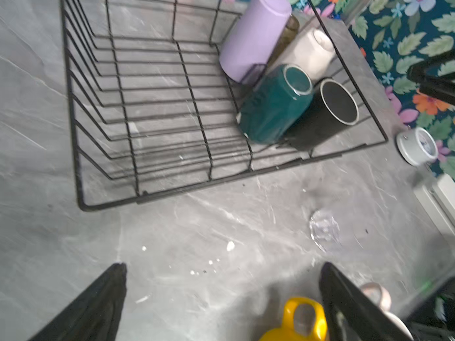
Input: After flipping this image so top swaps with bottom, is the black mug on the left or right?
Output: right
Input: If the photo is trimmed a little at a time from the top, which of the black mug or the lilac tumbler gets cut off first?
Output: the lilac tumbler
Input: Between the lilac tumbler and the black mug, which would min() with key set to pixel x return, the lilac tumbler or the black mug?
Output: the lilac tumbler
Input: If fog creeps into the image from the top edge, which of the black mug or the lilac tumbler is swallowed first?
Output: the lilac tumbler
